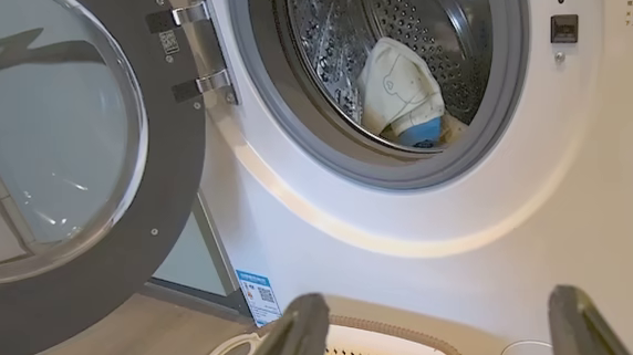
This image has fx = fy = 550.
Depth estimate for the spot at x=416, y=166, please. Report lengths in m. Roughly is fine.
Around 0.58 m.
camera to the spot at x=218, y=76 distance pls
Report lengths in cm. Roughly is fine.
Around 69 cm.
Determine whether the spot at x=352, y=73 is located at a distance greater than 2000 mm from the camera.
No.
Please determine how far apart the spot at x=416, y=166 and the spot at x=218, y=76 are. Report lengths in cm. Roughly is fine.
Around 26 cm.
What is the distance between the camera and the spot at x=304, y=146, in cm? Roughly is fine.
Around 68 cm.
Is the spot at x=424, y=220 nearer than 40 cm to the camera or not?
No.
